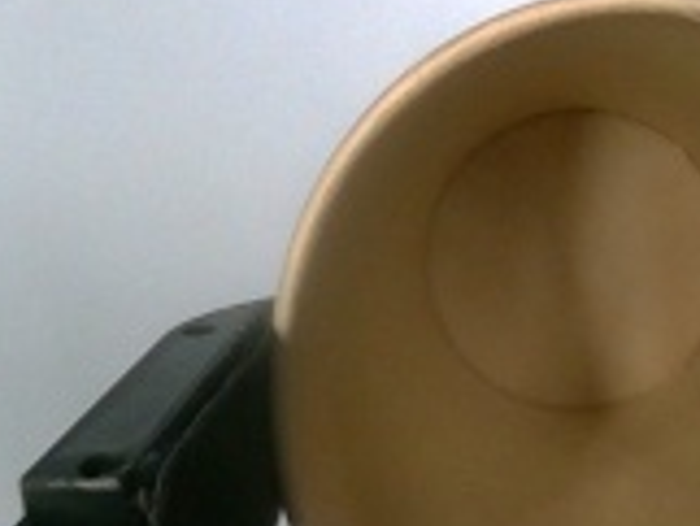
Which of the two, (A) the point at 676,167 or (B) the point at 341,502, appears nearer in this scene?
(B) the point at 341,502

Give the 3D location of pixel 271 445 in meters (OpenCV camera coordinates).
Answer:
(-0.007, 0.017, 0.090)

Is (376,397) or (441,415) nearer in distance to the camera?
(376,397)

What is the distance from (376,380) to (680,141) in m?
0.07

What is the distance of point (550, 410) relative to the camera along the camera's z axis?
0.553 ft

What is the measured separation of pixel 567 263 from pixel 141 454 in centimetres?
10.9

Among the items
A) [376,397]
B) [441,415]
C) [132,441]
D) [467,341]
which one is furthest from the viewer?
[467,341]

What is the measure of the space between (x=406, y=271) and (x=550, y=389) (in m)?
0.04

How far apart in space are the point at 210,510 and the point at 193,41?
0.23 metres

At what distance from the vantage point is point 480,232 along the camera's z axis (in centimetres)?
16.6

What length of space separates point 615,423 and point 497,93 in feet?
0.25

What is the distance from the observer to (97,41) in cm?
29.3

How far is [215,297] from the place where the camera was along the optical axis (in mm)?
291

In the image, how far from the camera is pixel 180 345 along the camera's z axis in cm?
9.0

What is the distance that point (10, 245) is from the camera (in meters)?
0.30

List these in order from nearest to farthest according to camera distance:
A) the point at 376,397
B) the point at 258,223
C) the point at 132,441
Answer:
the point at 132,441 → the point at 376,397 → the point at 258,223

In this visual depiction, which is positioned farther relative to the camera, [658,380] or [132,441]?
[658,380]

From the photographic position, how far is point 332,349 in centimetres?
10.3

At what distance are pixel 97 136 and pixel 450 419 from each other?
0.18 metres

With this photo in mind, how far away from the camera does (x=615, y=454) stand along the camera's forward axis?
15.5 cm

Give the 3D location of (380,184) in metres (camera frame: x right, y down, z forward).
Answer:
(0.004, -0.008, 0.102)

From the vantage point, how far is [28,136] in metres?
0.30

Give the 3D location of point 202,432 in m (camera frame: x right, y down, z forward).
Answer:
(-0.011, 0.013, 0.077)
